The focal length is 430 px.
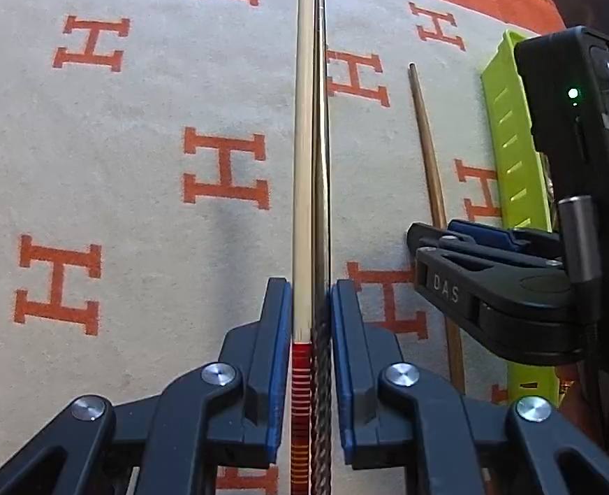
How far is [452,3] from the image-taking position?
0.33 meters

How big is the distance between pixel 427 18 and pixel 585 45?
0.25m

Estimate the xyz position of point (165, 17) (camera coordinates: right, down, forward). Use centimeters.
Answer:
(-9.3, -14.6, 24.1)

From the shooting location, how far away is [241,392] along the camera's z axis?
8.2 centimetres

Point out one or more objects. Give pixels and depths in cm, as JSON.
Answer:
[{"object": "cloth", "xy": [45, 155], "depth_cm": 20.0}]

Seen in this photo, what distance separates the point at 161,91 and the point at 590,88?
21.7 centimetres

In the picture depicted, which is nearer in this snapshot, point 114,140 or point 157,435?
point 157,435

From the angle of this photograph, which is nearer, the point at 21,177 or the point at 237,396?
the point at 237,396

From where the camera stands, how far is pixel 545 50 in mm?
106

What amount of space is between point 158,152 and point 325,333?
151mm

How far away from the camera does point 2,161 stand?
0.19 m

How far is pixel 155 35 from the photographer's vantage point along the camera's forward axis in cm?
23.6

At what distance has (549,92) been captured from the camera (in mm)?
108

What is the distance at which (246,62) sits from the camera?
24.9 cm

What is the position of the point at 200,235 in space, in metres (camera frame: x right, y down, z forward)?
(-0.053, -0.005, 0.216)

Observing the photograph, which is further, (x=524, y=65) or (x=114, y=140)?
(x=114, y=140)

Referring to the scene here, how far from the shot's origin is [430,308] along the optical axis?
0.24 metres

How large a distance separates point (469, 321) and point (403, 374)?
0.189ft
